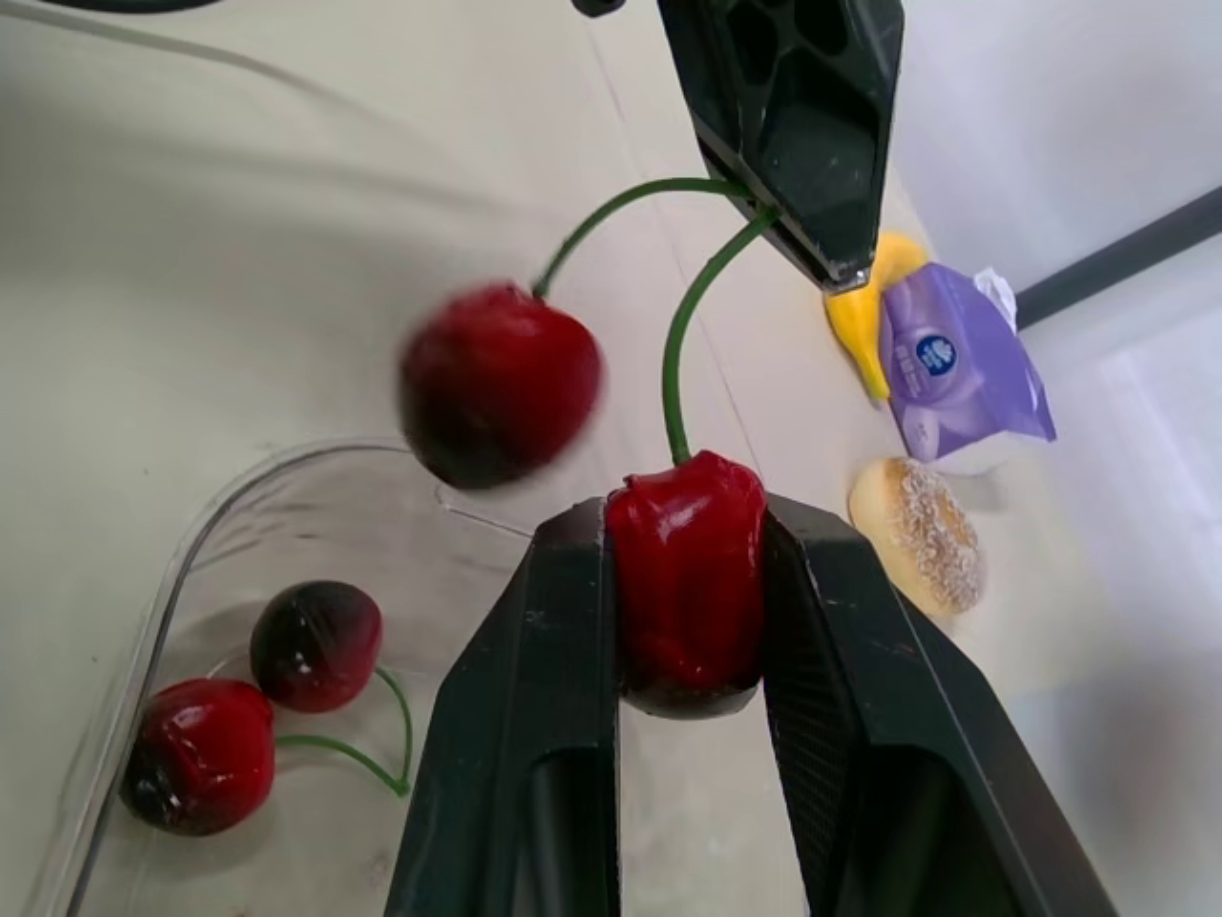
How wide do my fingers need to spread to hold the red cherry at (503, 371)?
26 mm
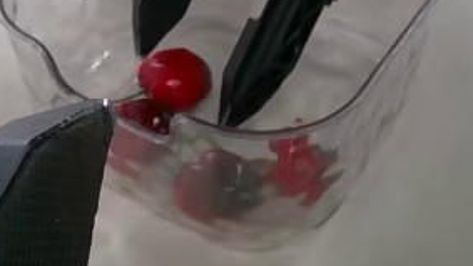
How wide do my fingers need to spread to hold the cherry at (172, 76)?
28 mm
